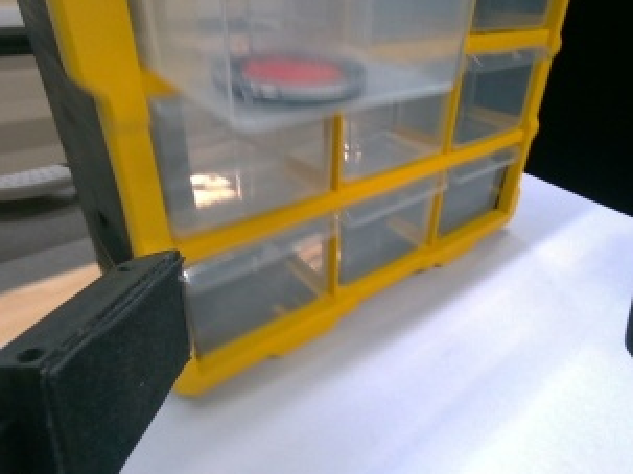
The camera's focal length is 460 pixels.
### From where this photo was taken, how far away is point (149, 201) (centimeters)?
~23 centimeters.

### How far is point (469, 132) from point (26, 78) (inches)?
~48 inches.

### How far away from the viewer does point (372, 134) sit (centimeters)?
~33 centimeters.

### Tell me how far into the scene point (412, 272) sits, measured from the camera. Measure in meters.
~0.44 meters.

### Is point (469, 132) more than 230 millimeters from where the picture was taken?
Yes.

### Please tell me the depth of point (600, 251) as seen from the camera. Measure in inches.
~18 inches.

